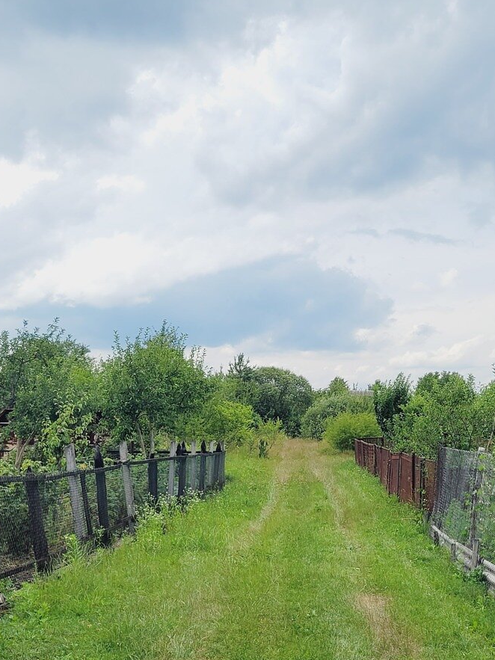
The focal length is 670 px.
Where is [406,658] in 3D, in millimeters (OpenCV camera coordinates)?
(1417, 2952, 5672)

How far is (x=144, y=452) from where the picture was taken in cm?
1855

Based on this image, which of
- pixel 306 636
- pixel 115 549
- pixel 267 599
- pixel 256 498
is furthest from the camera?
pixel 256 498

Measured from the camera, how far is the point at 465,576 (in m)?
8.42

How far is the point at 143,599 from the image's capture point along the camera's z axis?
7527 millimetres

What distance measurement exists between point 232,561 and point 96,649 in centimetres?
373

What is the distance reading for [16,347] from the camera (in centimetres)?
3205

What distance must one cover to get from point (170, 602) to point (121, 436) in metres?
11.6

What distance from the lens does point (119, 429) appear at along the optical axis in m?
18.6

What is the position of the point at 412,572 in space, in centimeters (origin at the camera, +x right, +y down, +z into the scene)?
(229, 339, 892)

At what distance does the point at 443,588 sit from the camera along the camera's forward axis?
8.01 meters

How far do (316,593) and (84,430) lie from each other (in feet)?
46.3

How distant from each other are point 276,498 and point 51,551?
1007 centimetres

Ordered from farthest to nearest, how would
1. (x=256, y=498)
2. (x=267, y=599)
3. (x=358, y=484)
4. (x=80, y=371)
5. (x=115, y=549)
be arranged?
(x=80, y=371)
(x=358, y=484)
(x=256, y=498)
(x=115, y=549)
(x=267, y=599)

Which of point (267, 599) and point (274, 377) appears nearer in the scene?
point (267, 599)

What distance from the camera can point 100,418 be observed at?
68.6ft

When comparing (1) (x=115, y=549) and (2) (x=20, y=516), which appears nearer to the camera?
(2) (x=20, y=516)

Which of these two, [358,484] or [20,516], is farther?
[358,484]

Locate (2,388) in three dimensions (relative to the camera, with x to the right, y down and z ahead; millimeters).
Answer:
(-11303, 2865, 32584)

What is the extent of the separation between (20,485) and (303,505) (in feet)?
30.4

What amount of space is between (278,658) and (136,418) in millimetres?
13371

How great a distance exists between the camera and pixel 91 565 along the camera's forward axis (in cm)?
927

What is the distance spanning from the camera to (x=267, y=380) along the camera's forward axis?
253ft
